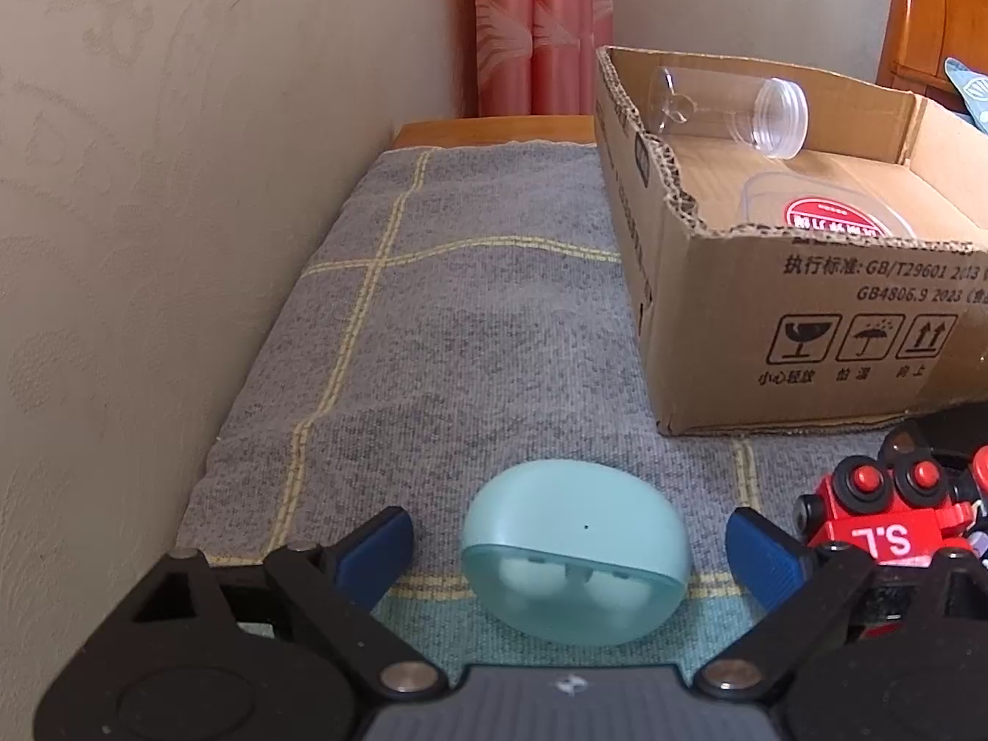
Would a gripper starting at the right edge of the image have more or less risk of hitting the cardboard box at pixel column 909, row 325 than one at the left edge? more
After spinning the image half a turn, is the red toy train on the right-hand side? no
